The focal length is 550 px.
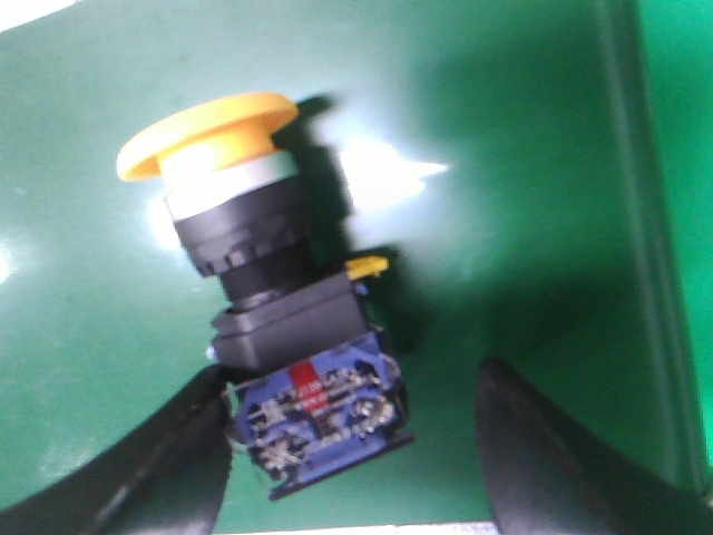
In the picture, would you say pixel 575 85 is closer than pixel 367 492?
Yes

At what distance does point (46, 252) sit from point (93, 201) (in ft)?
0.072

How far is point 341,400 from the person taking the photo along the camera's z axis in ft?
0.352

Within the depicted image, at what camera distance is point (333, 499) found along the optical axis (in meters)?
0.152

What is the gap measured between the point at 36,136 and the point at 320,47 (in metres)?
0.082

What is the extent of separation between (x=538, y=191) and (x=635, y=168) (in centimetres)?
2.1

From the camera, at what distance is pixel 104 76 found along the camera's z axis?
0.143 m

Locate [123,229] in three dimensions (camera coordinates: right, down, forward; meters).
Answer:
(-0.062, -0.007, 0.150)

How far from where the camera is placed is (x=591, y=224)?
12.5 cm

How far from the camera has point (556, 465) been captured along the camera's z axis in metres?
0.076

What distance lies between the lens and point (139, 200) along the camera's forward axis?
0.484 feet

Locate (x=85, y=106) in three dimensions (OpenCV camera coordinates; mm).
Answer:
(-70, -39, 146)

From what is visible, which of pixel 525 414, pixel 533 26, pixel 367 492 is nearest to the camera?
pixel 525 414

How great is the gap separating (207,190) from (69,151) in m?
0.068

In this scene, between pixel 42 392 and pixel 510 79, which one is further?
pixel 42 392

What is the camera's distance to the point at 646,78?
0.411 feet

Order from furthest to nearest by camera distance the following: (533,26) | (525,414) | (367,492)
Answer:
(367,492)
(533,26)
(525,414)

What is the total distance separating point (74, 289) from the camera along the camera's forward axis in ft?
0.515

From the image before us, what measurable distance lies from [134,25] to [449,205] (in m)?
0.091

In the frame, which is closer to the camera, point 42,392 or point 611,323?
point 611,323

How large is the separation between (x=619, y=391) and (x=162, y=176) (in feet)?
0.413

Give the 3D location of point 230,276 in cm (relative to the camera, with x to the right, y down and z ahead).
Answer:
(-2.4, 0.4, 10.8)

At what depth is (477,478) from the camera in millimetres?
142
